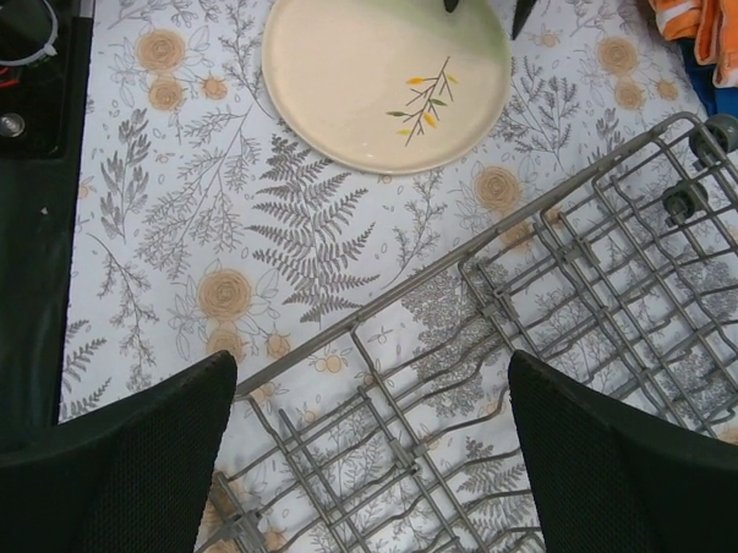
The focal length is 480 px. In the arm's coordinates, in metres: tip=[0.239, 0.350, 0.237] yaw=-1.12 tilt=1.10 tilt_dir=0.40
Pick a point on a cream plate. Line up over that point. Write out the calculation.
Cream plate: pixel (392, 86)
Spot straight below the gripper: (343, 387)
Error right in the picture ≈ 0.037 m
Error up in the picture ≈ 0.255 m
Picture right, in the arm's axes = (cos(yaw), sin(yaw)) = (cos(-1.12), sin(-1.12)) = (0.436, -0.900)
Picture up, in the arm's axes = (-sin(yaw), cos(yaw)) = (0.900, 0.436)
Move = error right × picture right + error up × picture up = 0.037 × (0.436, -0.900) + 0.255 × (0.900, 0.436) = (0.246, 0.078) m
New position = tip + move = (0.239, 0.350) + (0.246, 0.078) = (0.485, 0.428) m
Length of the move = √(0.246² + 0.078²) = 0.258 m
Lined up before moving (within 0.02 m)? 0.258 ≥ 0.02, so no
